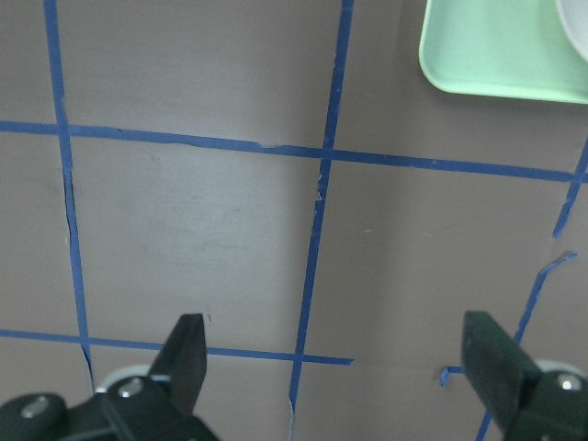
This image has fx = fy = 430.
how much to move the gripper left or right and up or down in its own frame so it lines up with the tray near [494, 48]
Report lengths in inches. Move the gripper 5.7 inches right and 5.4 inches up.
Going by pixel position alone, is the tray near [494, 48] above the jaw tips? Yes.
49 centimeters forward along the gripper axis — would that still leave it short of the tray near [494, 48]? No
